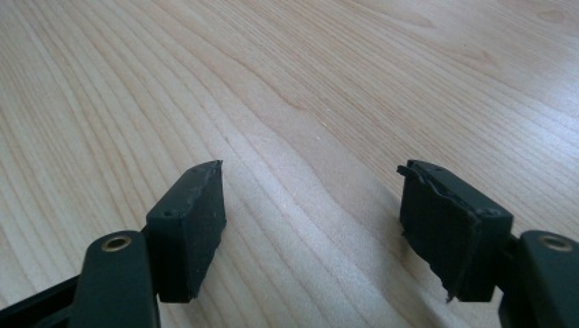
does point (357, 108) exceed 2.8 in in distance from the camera yes
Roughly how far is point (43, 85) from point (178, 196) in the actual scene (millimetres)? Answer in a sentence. Between point (43, 85) and point (178, 196), the distance is 123 mm.
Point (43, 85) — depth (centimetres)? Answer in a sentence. Point (43, 85) appears at a camera distance of 14.0 cm.
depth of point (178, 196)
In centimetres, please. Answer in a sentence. The camera sees point (178, 196) at a depth of 7.0 cm.
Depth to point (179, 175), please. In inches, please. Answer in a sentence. In camera coordinates, point (179, 175) has a depth of 4.5 in.
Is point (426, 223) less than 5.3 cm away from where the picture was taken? no
